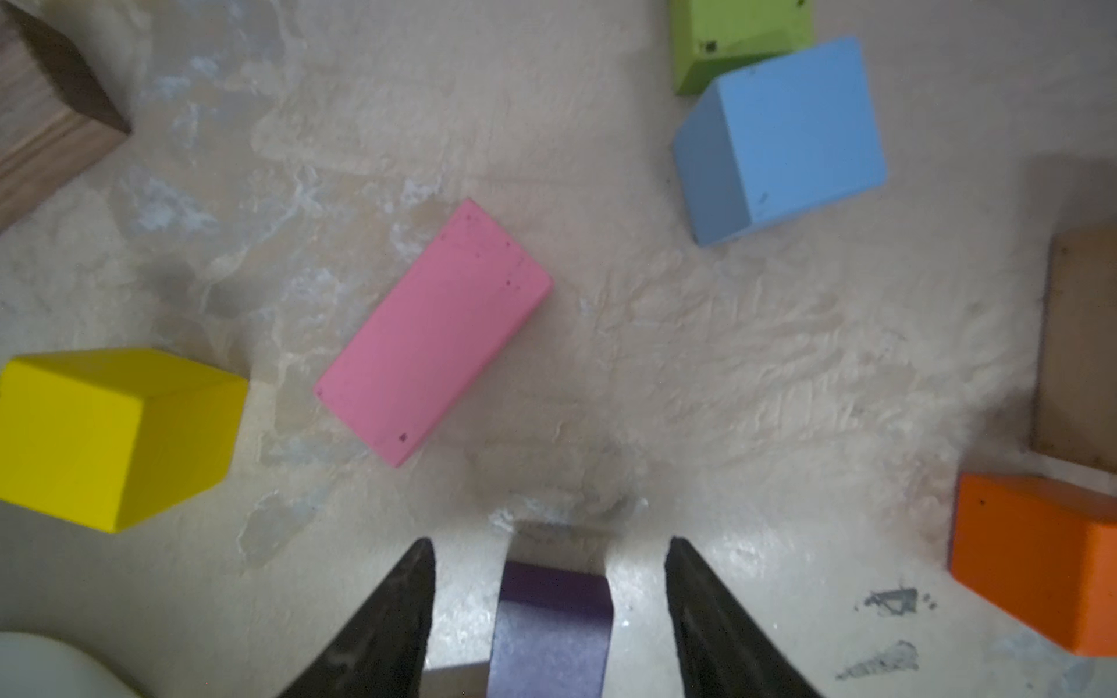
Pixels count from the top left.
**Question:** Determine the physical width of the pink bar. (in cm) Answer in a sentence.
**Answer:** A grasp on the pink bar requires a jaw opening of about 2.9 cm.

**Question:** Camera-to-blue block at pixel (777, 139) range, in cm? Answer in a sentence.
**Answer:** The camera's distance to the blue block at pixel (777, 139) comes out to 8.2 cm.

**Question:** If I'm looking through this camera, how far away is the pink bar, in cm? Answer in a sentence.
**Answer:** From where the picture was taken, the pink bar is about 9.8 cm away.

